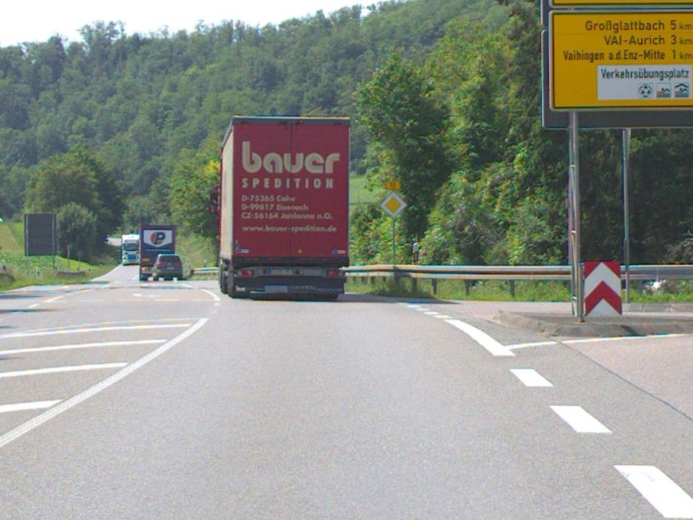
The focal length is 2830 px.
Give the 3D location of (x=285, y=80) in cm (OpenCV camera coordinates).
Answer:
(-130, -380, 6020)

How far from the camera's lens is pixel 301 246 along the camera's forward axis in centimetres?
6014

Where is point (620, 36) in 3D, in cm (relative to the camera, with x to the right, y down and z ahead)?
(414, -335, 4271)

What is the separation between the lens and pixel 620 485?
15.8 meters

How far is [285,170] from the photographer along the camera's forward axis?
198 feet

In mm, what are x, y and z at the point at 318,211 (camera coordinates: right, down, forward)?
(-583, -1029, 60360)

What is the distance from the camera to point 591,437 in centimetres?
1959

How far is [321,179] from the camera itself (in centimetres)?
6033

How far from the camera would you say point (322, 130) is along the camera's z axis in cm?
6033

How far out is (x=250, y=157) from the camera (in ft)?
197

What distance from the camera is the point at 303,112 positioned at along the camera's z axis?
198 ft

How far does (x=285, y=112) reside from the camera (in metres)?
60.3
